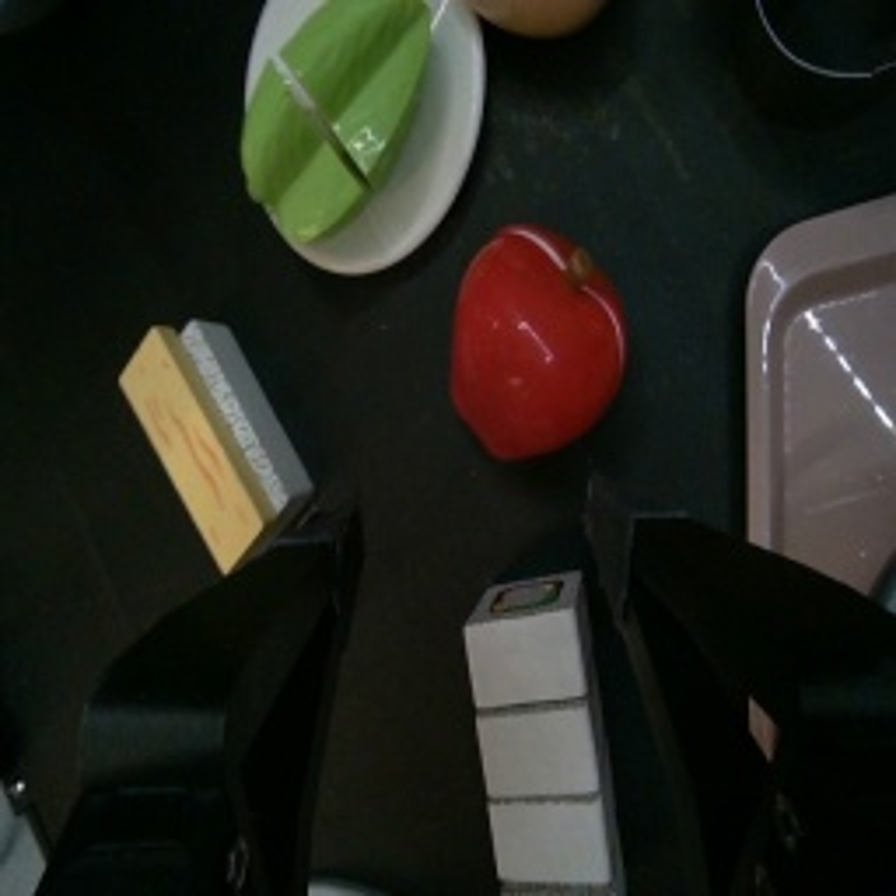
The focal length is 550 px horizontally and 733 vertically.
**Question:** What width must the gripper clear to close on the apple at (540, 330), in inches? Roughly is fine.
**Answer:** About 2 inches across.

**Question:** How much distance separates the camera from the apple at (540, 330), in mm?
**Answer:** It's 182 millimeters away.

